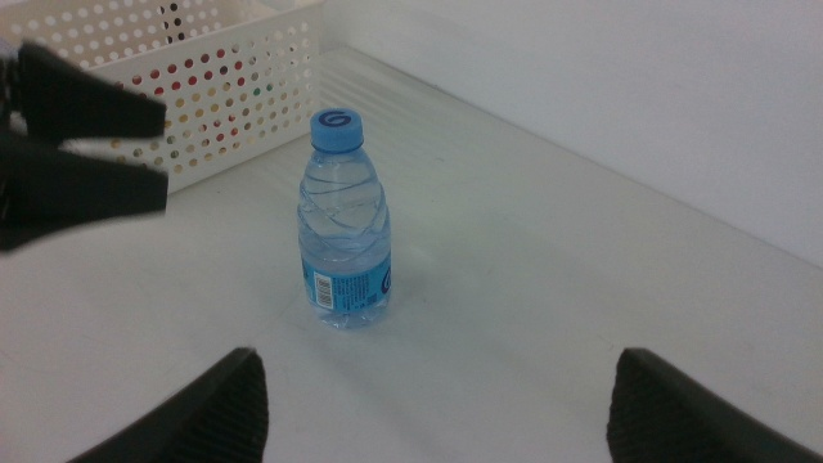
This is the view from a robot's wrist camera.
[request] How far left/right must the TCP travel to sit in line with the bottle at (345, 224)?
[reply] 4.9 cm left
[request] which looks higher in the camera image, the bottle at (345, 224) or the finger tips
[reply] the bottle at (345, 224)
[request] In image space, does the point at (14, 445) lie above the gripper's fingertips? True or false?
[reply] false
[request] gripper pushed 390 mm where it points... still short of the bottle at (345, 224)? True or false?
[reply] false
